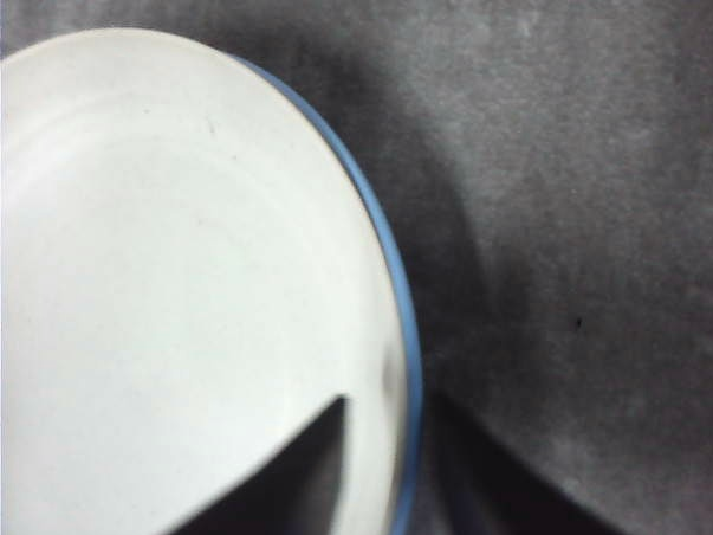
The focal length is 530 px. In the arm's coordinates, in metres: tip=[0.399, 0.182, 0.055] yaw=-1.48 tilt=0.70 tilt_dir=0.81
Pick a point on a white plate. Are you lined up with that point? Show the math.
White plate: pixel (201, 277)
Spot straight below the gripper: (392, 410)
Offset right in the picture ≈ -0.065 m
Offset up in the picture ≈ 0.035 m
Picture right, in the arm's axes = (cos(yaw), sin(yaw)) = (cos(-1.48), sin(-1.48)) = (0.091, -0.996)
Picture up, in the arm's axes = (-sin(yaw), cos(yaw)) = (0.996, 0.091)
Move = offset right × picture right + offset up × picture up = -0.065 × (0.091, -0.996) + 0.035 × (0.996, 0.091) = (0.029, 0.068) m
New position = tip + move = (0.399, 0.182) + (0.029, 0.068) = (0.428, 0.250) m
Length of the move = √(0.029² + 0.068²) = 0.074 m
Lined up (within 0.02 m)? 0.074 ≥ 0.02, so no
